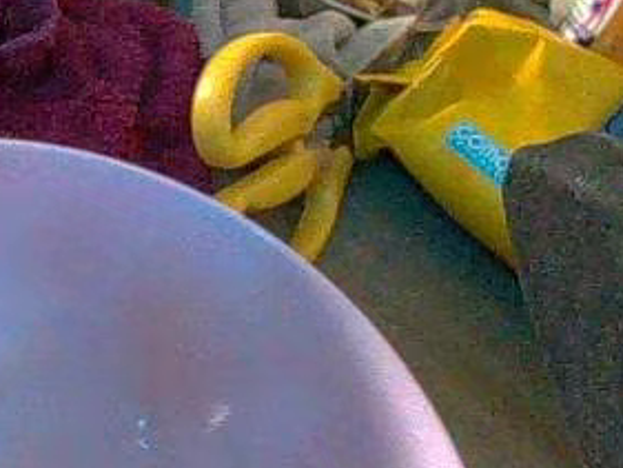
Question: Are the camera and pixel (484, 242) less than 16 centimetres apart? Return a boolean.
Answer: False

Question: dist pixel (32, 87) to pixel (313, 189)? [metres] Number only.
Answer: 0.096

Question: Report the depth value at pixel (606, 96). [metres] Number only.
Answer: 0.319

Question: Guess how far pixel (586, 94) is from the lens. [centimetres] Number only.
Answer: 31.4

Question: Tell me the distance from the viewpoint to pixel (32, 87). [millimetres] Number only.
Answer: 234

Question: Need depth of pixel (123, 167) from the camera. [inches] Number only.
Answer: 7.0

